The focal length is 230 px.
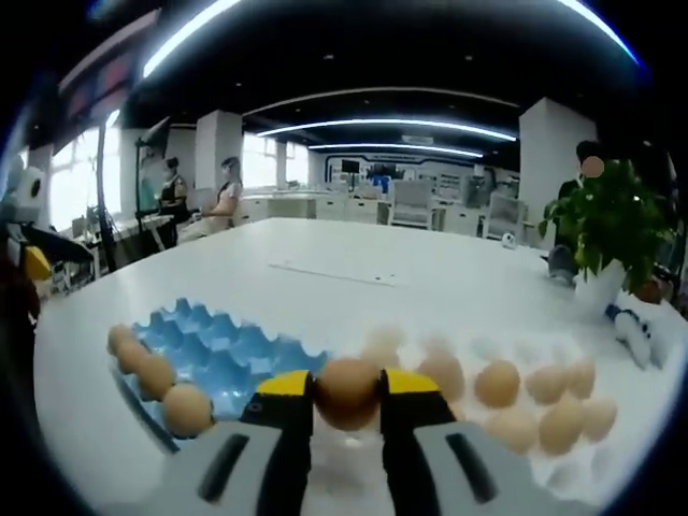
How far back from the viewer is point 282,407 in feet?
0.219

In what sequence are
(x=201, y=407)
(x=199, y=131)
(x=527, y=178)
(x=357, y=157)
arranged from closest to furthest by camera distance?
(x=201, y=407) < (x=527, y=178) < (x=199, y=131) < (x=357, y=157)

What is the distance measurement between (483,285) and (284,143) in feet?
20.924

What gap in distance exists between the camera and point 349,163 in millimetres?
5233

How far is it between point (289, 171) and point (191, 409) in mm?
6399

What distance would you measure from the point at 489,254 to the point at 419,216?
5.945 ft

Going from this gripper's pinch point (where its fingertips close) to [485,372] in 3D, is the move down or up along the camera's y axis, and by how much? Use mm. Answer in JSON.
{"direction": "down", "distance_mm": 26}

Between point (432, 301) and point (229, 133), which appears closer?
point (432, 301)

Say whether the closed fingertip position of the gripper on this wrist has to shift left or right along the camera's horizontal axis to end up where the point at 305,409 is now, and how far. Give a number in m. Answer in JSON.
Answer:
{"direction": "left", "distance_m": 0.027}

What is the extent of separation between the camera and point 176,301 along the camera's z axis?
0.247 metres

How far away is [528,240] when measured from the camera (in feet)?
6.571

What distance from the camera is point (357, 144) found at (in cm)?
560.3

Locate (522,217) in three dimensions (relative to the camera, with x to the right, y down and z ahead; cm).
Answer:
(201.6, -55.6, 196.1)

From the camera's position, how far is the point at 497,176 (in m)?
5.188

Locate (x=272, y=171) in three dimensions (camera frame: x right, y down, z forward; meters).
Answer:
(-2.003, -2.556, 5.477)

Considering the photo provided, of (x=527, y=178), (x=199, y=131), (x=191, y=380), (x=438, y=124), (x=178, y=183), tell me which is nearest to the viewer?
(x=191, y=380)

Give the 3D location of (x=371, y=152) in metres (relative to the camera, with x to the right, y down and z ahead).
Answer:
(0.698, -3.237, 5.800)

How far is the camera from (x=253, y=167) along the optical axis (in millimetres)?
4949

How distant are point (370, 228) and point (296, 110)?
4422 mm

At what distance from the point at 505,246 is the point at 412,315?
68.7 cm

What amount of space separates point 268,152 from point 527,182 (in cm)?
583.3

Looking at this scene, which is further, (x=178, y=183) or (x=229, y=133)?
(x=229, y=133)

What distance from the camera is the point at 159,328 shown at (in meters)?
0.197

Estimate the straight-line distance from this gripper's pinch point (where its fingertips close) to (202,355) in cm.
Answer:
15.9

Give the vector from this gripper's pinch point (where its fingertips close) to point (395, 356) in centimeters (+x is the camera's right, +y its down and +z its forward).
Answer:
(2.5, 1.3, 3.0)

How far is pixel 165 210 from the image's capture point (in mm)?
1704

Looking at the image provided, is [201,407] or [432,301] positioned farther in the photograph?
[432,301]
